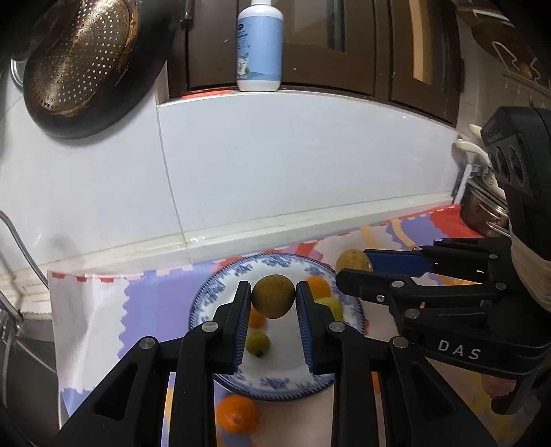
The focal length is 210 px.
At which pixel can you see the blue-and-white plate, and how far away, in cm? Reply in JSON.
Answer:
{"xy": [320, 380], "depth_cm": 17.7}

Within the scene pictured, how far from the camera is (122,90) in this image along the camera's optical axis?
0.456 feet

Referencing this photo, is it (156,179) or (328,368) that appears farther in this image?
(156,179)

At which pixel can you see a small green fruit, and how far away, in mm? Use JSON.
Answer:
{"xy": [257, 342], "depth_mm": 204}

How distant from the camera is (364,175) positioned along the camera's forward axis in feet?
1.12

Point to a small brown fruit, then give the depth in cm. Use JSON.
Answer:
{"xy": [273, 296], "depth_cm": 11.4}

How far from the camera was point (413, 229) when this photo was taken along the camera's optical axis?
1.310 ft

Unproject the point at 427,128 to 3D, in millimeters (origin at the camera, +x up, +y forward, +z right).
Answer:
(220, 315, 324)

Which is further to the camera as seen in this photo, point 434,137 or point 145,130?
point 434,137

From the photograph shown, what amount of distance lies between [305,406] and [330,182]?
315 mm

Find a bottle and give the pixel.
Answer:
[260, 45]

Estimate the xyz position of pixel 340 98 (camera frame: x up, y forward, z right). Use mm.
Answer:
(192, 247, 96)

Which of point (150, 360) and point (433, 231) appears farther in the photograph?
point (433, 231)

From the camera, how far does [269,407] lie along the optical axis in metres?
0.16

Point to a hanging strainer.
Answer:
[76,58]

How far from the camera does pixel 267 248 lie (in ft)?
1.13

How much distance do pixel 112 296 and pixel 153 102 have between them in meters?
0.29

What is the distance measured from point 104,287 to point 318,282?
1.093 feet

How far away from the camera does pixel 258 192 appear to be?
0.30m

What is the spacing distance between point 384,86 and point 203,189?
15.72 inches

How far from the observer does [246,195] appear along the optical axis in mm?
297

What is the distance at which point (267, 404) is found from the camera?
0.542ft
